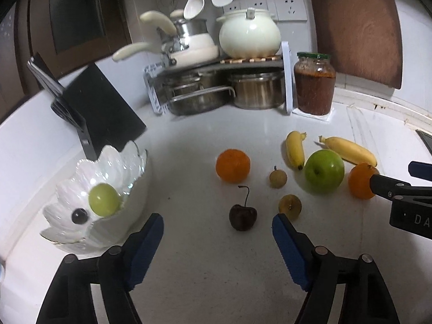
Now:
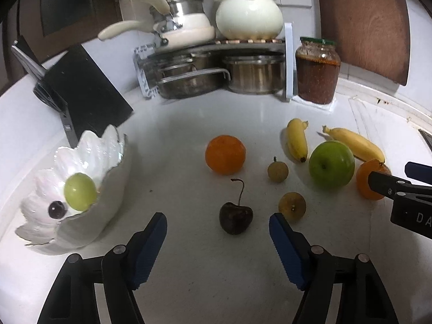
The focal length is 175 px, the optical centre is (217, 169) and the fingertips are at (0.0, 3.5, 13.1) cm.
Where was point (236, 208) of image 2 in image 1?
[242, 208]
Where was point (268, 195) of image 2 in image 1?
[270, 198]
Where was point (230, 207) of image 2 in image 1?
[238, 208]
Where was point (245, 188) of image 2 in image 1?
[250, 193]
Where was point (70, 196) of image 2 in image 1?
[95, 204]
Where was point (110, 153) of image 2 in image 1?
[130, 166]
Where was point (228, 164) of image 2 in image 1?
[236, 174]
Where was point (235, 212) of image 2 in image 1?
[242, 212]
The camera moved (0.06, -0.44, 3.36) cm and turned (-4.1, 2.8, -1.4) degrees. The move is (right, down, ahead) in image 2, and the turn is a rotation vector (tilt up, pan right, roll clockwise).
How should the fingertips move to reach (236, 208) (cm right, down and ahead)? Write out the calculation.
Match in image 1: (242, 208)
Lens distortion: too large to triangulate
Estimated depth ≈ 14.2 cm
Right of the camera = (x - centre x) × depth / focal length = (236 - 217) × 14.2 / 175 = 1.5 cm
Down from the camera = (y - centre y) × depth / focal length = (208 - 169) × 14.2 / 175 = 3.2 cm
Offset = (right, down, depth) - fingertips = (1.5, 3.2, 14.2) - (0.0, 3.5, 13.1) = (1.5, -0.3, 1.1) cm
Between the fingers? maybe
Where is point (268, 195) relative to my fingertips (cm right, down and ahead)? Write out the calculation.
Match in image 1: (270, 198)
Lens distortion: small
Without the rotation = (270, 198) rotated by (4.1, -2.8, 1.4) degrees = (260, 186)
Parallax in y = 186 - 195 = -9 px, too small to triangulate
Estimated depth ≈ 17.4 cm
Right of the camera ≈ 5.3 cm
Down from the camera ≈ 2.7 cm
Offset = (right, down, depth) - fingertips = (5.3, 2.7, 17.4) - (0.0, 3.5, 13.1) = (5.3, -0.8, 4.3) cm
Between the fingers? no
